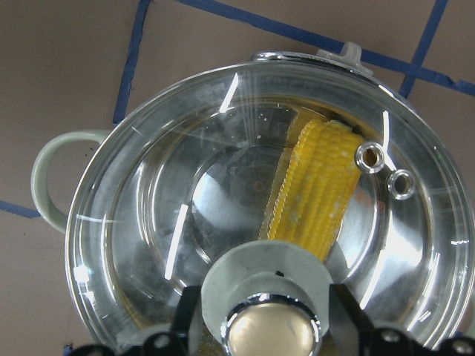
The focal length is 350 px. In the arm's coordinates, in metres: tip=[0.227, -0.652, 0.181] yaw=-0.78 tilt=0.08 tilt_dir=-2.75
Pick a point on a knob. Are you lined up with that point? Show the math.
Knob: pixel (272, 334)
Spot straight below the gripper: (264, 302)
Error right in the picture ~ 0.003 m
Error up in the picture ~ -0.007 m
Picture right, in the arm's axes = (cos(yaw), sin(yaw)) = (cos(-0.78), sin(-0.78)) = (0.711, -0.703)
Picture up, in the arm's axes = (-sin(yaw), cos(yaw)) = (0.703, 0.711)
Move = error right * picture right + error up * picture up = 0.003 * (0.711, -0.703) + (-0.007) * (0.703, 0.711) = (-0.003, -0.007) m
Target = tip + move = (0.227, -0.652) + (-0.003, -0.007) = (0.224, -0.659) m
Length of the move = sqrt((-0.003)**2 + (-0.007)**2) = 0.008 m
Lined up (within 0.02 m)? 0.008 < 0.02, so yes
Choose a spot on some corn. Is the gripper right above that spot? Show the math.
Corn: pixel (315, 192)
Spot straight below the gripper: (264, 302)
Error right in the picture ~ 0.039 m
Error up in the picture ~ 0.033 m
Picture right, in the arm's axes = (cos(yaw), sin(yaw)) = (cos(-0.78), sin(-0.78)) = (0.711, -0.703)
Picture up, in the arm's axes = (-sin(yaw), cos(yaw)) = (0.703, 0.711)
Move = error right * picture right + error up * picture up = 0.039 * (0.711, -0.703) + 0.033 * (0.703, 0.711) = (0.051, -0.004) m
Target = tip + move = (0.227, -0.652) + (0.051, -0.004) = (0.278, -0.656) m
Length of the move = sqrt(0.051**2 + (-0.004)**2) = 0.051 m
Lined up (within 0.02 m)? 0.051 >= 0.02, so no
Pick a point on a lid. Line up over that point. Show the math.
Lid: pixel (148, 222)
Spot straight below the gripper: (264, 302)
Error right in the picture ~ -0.081 m
Error up in the picture ~ 0.009 m
Picture right, in the arm's axes = (cos(yaw), sin(yaw)) = (cos(-0.78), sin(-0.78)) = (0.711, -0.703)
Picture up, in the arm's axes = (-sin(yaw), cos(yaw)) = (0.703, 0.711)
Move = error right * picture right + error up * picture up = -0.081 * (0.711, -0.703) + 0.009 * (0.703, 0.711) = (-0.051, 0.063) m
Target = tip + move = (0.227, -0.652) + (-0.051, 0.063) = (0.176, -0.589) m
Length of the move = sqrt((-0.051)**2 + 0.063**2) = 0.081 m
Lined up before moving (within 0.02 m)? 0.081 >= 0.02, so no
